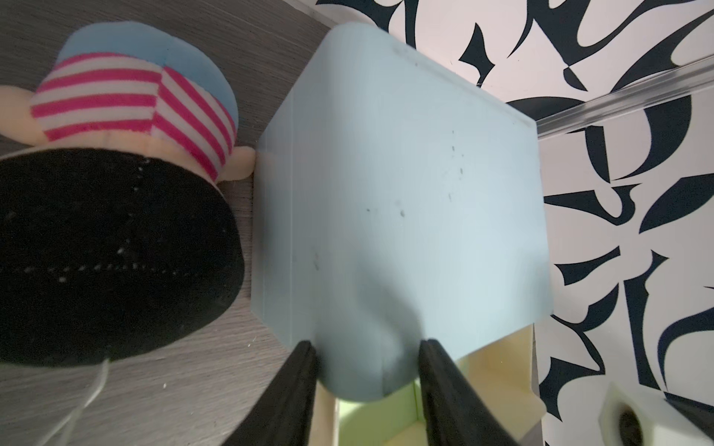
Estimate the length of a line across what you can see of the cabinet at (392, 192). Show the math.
Physical size ≈ 13.1 cm
Edges: (381, 30), (407, 383)
Apparent size = √((407 − 381)² + (383 − 30)²) = 354 px
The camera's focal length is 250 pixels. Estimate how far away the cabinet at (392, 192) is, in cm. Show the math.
Distance = focal length × physical size / apparent size = 250 × 13.1 / 354 = 9.3 cm
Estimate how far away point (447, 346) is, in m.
0.102
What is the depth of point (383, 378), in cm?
8.1
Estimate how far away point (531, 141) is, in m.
0.189
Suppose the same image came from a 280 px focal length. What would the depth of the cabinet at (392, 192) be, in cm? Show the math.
Distance = focal length × physical size / apparent size = 280 × 13.1 / 354 = 10.4 cm
